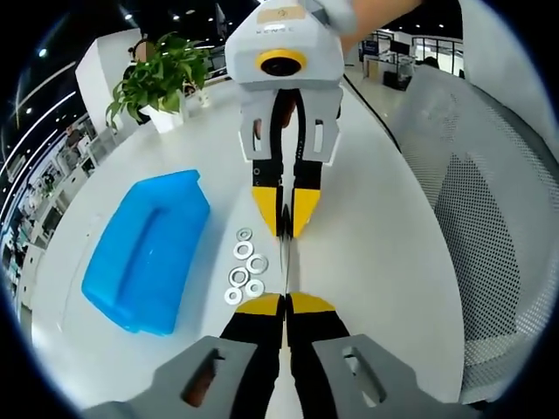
Q1. What is the distance between the tweezers at (286, 257) and pixel (198, 318), measured point to point?
A1. Roughly 0.095 m in a straight line.

Q2. Give me the depth of the washers at (251, 269).
A2. Somewhere near 0.152 m.

Q3. What's the depth to pixel (276, 248)?
A3. About 0.163 m.

Q4. Let me check the distance from the washers at (251, 269) to pixel (279, 165).
A4. approx 0.090 m

Q5. Could you work out the distance between pixel (216, 123) and pixel (344, 203)?
A5. Estimated: 0.408 m.

Q6. Range to the tweezers at (286, 257)?
A6. Close to 0.156 m.

Q7. I want to know how far pixel (363, 79) is from the camera.
A7. It's roughly 4.178 m from the lens.

